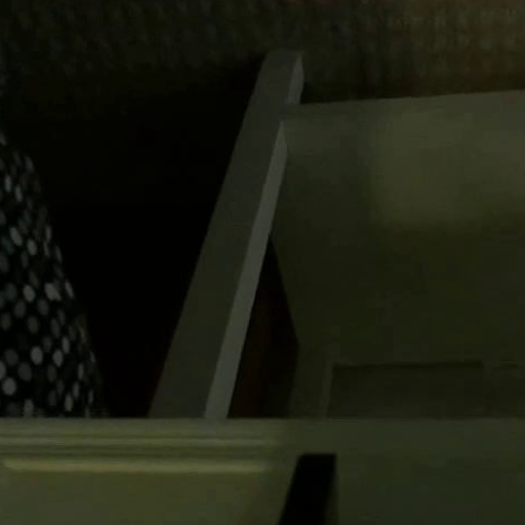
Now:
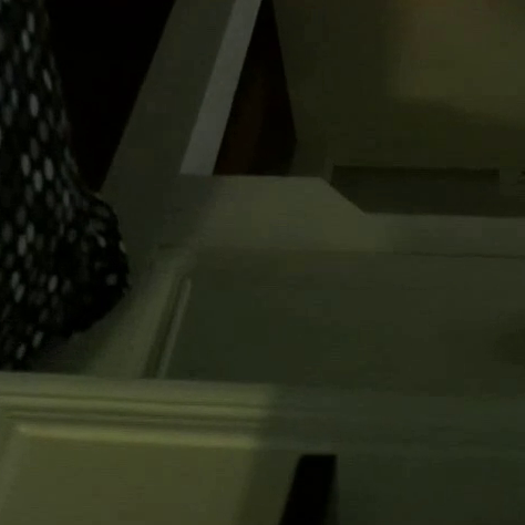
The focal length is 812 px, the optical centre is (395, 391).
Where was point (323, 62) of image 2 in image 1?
[319, 284]
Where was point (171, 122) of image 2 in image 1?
[189, 392]
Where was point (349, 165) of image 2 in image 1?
[347, 364]
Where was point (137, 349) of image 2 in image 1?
out of view
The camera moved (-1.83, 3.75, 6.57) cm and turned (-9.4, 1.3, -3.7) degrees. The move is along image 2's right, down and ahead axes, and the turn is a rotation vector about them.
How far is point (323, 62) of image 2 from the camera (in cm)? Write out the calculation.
In image 1: (319, 284)
Lens distortion: small
With the camera's turn undone = (319, 284) rotated by (9.4, -1.3, 3.7) degrees = (309, 138)
Shift in y = 138 - 62 = 76 px
Pixels from centre = 138 - 391 = -253 px
Depth = (focal length * move down - pixels from centre * move ahead) / shift = (812 * 3.75 - (-253) * 6.57) / 76 = (3045 - (-1662.21)) / 76 = 4707.21 / 76 = 61.9 cm
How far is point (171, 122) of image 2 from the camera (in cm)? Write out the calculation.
In image 1: (189, 392)
Lens distortion: small
With the camera's turn undone = (189, 392) rotated by (9.4, -1.3, 3.7) degrees = (171, 243)
Shift in y = 243 - 122 = 121 px
Pixels from centre = 243 - 391 = -148 px
Depth = (focal length * move down - pixels from centre * move ahead) / shift = (812 * 3.75 - (-148) * 6.57) / 121 = (3045 - (-972.36)) / 121 = 4017.36 / 121 = 33.2 cm
